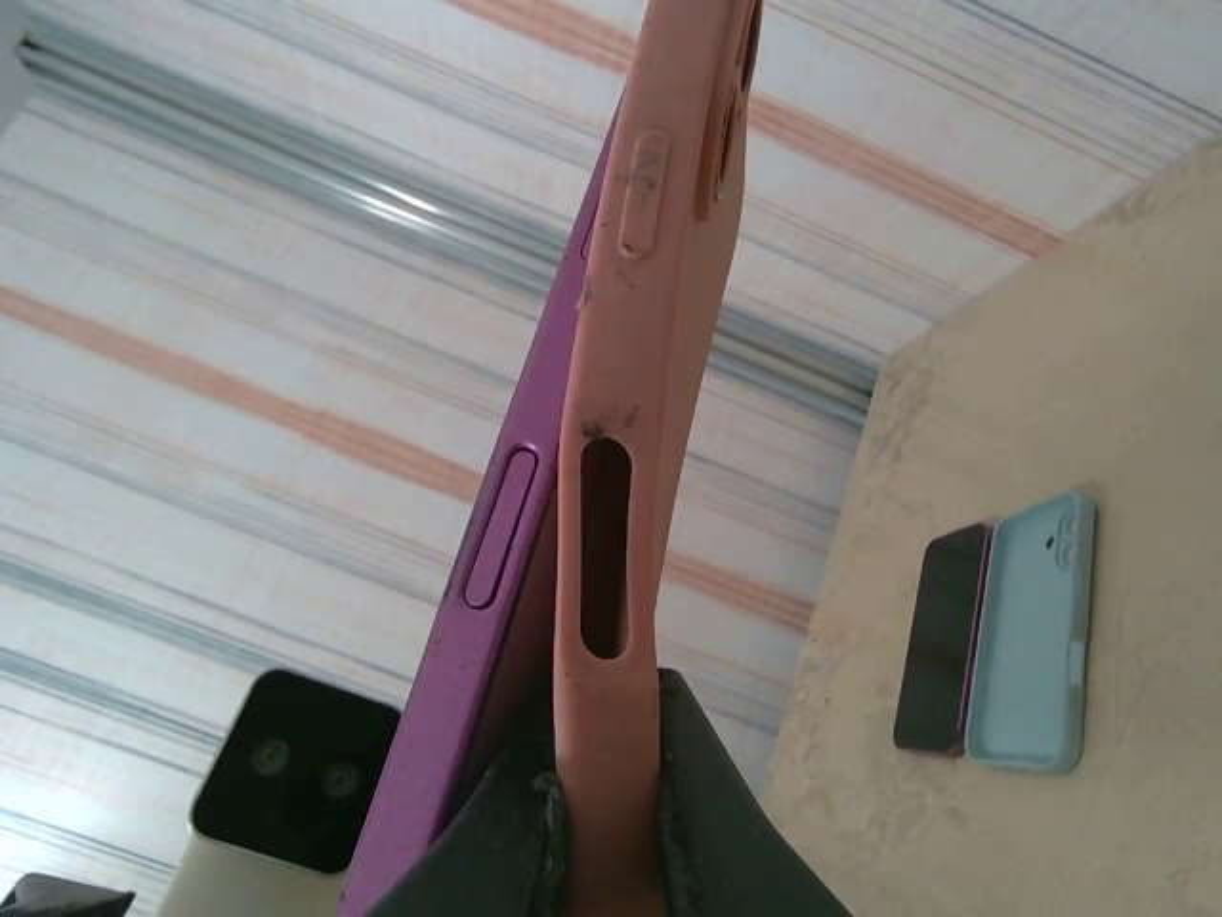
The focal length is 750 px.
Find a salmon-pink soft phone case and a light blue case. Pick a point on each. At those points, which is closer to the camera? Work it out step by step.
Salmon-pink soft phone case: pixel (673, 186), depth ≈ 8.0 cm
Light blue case: pixel (1028, 677), depth ≈ 39.8 cm
Compare the depths: 8.0 < 39.8
Closer to the camera: salmon-pink soft phone case
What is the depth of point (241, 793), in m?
0.178
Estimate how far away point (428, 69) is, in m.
0.621
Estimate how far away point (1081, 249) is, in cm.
51.2
